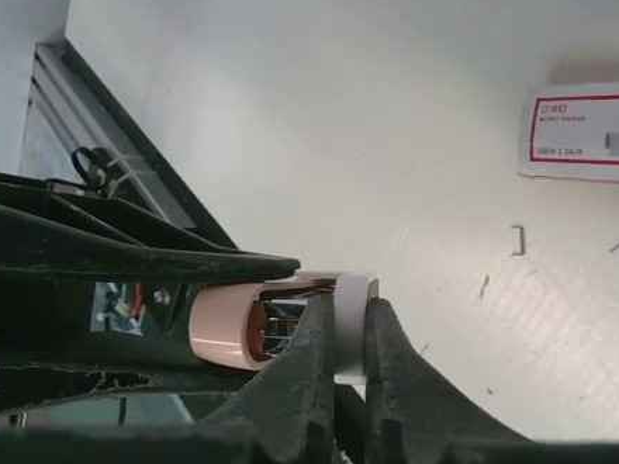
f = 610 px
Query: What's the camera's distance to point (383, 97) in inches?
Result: Roughly 12.8 inches.
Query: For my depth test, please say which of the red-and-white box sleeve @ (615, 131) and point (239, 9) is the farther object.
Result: Point (239, 9).
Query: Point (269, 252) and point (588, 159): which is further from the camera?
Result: Point (269, 252).
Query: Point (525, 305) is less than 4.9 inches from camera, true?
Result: No.
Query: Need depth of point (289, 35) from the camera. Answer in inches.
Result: Roughly 15.0 inches.
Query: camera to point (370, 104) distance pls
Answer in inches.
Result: Roughly 13.1 inches.
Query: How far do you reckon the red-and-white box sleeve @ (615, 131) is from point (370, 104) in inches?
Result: Roughly 5.7 inches.
